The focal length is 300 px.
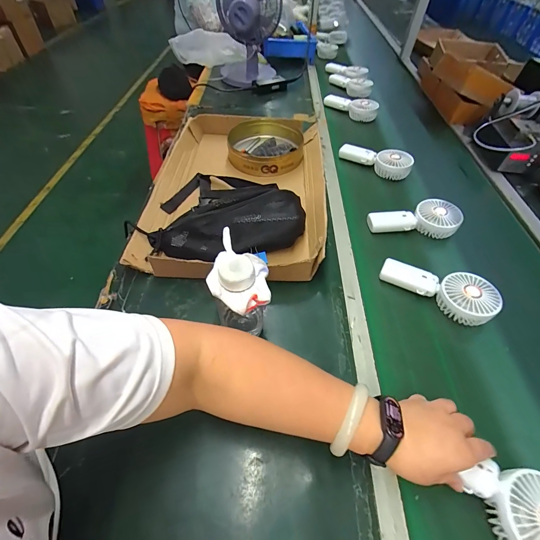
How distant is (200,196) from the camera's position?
631mm

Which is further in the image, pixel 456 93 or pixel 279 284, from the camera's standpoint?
pixel 456 93

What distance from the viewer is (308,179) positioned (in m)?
0.703

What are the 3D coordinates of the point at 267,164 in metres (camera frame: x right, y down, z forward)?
(-0.006, -0.245, 0.682)

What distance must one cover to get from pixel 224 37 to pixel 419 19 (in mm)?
842

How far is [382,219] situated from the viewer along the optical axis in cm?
61.2

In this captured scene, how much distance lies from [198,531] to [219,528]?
0.070ft

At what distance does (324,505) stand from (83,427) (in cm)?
26.8

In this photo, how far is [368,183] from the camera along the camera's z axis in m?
0.765

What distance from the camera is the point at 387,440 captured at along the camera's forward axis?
0.280 m

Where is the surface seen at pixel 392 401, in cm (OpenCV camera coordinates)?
(12.8, 13.8, 30.9)

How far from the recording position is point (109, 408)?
0.726 ft

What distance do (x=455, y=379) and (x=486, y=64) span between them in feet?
3.557

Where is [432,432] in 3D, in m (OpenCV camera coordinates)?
(0.161, 0.162, 0.293)

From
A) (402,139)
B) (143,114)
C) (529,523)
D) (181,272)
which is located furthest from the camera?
(143,114)

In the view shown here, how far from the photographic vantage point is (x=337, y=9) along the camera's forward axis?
1.837 meters

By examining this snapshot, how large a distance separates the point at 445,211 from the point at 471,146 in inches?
15.95

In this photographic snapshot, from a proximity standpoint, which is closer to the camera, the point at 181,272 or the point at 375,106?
the point at 181,272

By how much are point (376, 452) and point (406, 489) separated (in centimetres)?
12.0

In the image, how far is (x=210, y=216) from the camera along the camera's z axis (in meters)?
0.523

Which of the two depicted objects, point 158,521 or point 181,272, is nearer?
point 158,521

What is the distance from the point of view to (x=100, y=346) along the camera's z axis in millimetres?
219

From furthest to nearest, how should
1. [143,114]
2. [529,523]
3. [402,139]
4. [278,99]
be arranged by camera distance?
[143,114]
[278,99]
[402,139]
[529,523]
